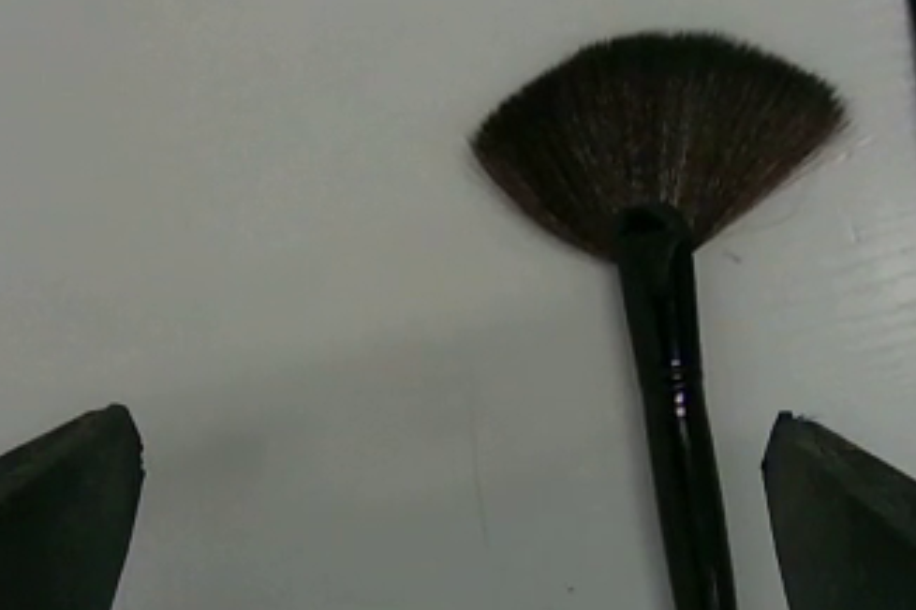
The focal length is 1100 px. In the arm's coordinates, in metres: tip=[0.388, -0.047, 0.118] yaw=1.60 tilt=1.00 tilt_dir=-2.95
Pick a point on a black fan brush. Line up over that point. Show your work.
Black fan brush: pixel (647, 141)
Spot straight below the gripper: (580, 429)
Gap right in the image ~ 0.018 m
Gap up in the image ~ 0.064 m
Image right, in the arm's axes = (cos(yaw), sin(yaw)) = (cos(1.60), sin(1.60)) = (-0.029, 1.000)
Image up, in the arm's axes = (-sin(yaw), cos(yaw)) = (-1.000, -0.029)
Move = gap right * image right + gap up * image up = 0.018 * (-0.029, 1.000) + 0.064 * (-1.000, -0.029) = (-0.065, 0.016) m
Goal = tip + move = (0.388, -0.047) + (-0.065, 0.016) = (0.323, -0.031) m
Distance to move = sqrt((-0.065)**2 + 0.016**2) = 0.067 m
Lined up to begin with (within 0.02 m)? 0.067 >= 0.02, so no
